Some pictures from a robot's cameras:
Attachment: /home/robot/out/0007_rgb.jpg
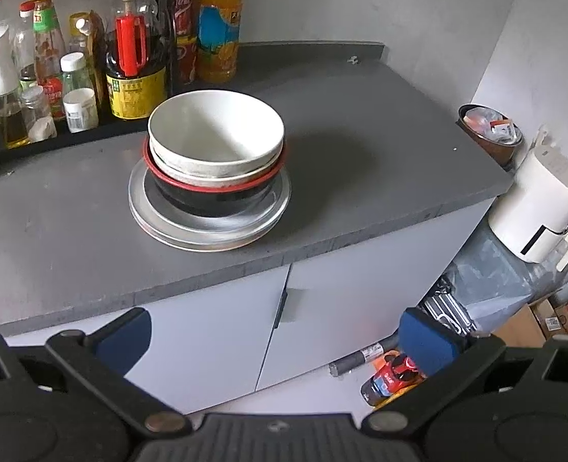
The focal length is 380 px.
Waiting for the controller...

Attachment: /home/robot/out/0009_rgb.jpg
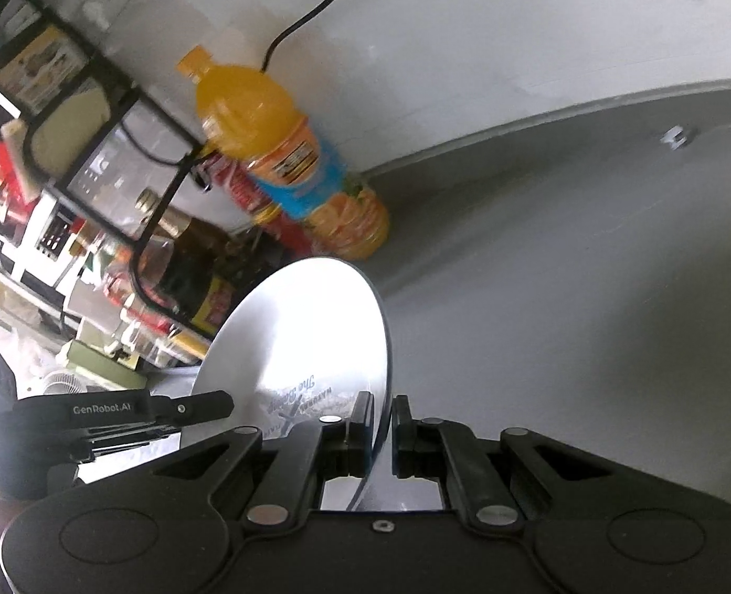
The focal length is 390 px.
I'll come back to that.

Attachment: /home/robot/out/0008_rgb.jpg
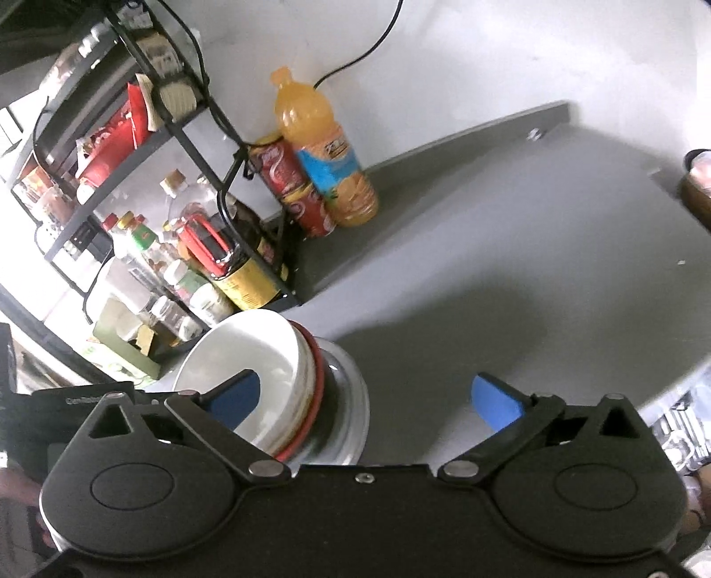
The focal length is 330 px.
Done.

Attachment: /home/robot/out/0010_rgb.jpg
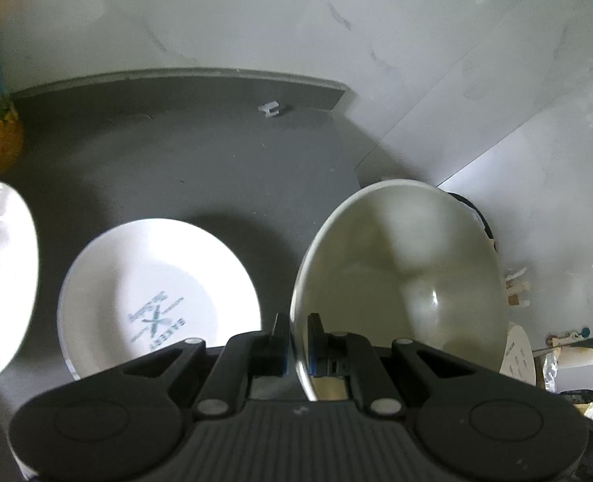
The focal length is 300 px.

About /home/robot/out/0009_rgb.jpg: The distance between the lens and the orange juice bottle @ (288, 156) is 13.0 inches.
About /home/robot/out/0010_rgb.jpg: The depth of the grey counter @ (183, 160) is 12.0 inches.
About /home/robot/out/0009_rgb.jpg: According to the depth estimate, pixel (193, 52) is 10.3 inches from the camera.
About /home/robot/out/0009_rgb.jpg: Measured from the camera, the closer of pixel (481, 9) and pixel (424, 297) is pixel (481, 9).
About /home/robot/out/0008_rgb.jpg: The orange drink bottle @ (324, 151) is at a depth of 17.5 inches.
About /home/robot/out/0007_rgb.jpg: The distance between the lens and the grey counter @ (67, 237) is 17.0 inches.
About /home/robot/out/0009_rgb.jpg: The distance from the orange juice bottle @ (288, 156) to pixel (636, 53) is 13.4 inches.
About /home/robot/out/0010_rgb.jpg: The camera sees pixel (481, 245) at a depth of 6.5 inches.
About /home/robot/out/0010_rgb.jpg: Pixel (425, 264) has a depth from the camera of 7.6 inches.
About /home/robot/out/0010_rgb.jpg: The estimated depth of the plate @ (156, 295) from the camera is 9.4 inches.
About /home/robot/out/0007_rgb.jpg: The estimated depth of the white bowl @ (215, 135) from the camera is 18.7 inches.
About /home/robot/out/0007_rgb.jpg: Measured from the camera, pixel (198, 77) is 28.3 inches away.
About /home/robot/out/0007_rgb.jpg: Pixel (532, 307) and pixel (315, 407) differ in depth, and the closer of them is pixel (532, 307).
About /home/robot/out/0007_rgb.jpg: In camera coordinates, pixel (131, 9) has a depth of 17.9 inches.
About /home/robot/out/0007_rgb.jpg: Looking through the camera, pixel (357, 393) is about 44.1 inches away.
